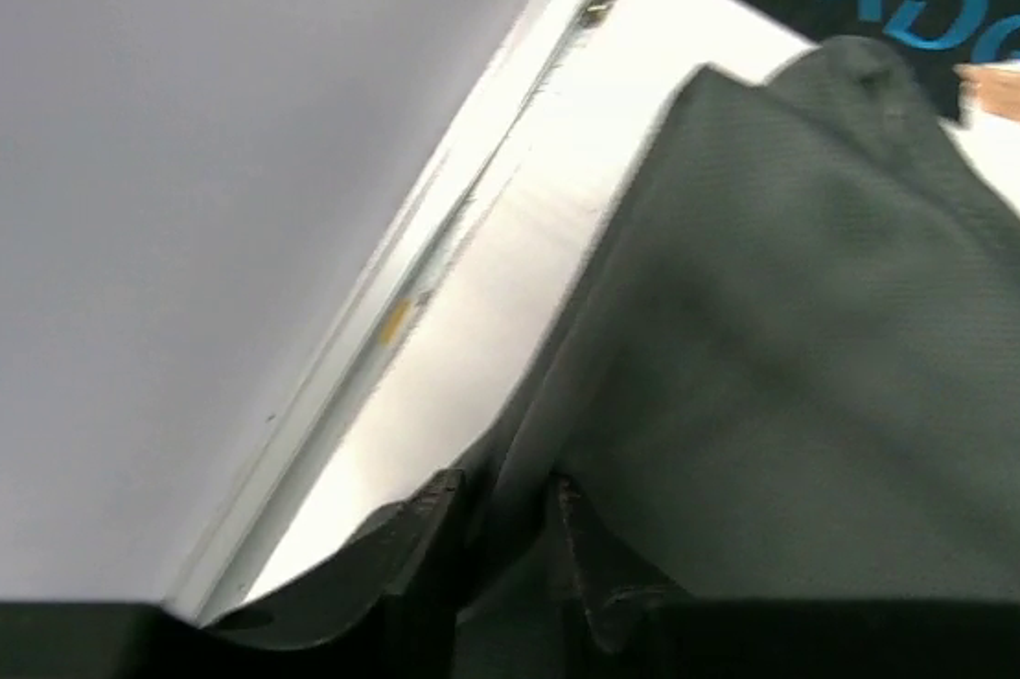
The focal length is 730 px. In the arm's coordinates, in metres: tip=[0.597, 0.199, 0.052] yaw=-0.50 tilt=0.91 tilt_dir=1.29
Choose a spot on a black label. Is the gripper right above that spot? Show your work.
Black label: at (912, 6)
Where the gripper would land: (512, 485)
Gap right in the picture ≈ 0.081 m
Gap up in the picture ≈ 0.099 m
Picture right, in the arm's axes = (cos(yaw), sin(yaw)) = (cos(-0.50), sin(-0.50)) = (0.878, -0.479)
Picture up, in the arm's axes = (-sin(yaw), cos(yaw)) = (0.479, 0.878)
Move = gap right × picture right + gap up × picture up = 0.081 × (0.878, -0.479) + 0.099 × (0.479, 0.878) = (0.119, 0.048) m
Goal = tip + move = (0.597, 0.199) + (0.119, 0.048) = (0.716, 0.247) m
Length of the move = √(0.119² + 0.048²) = 0.128 m
Lined up (within 0.02 m)? 0.128 ≥ 0.02, so no
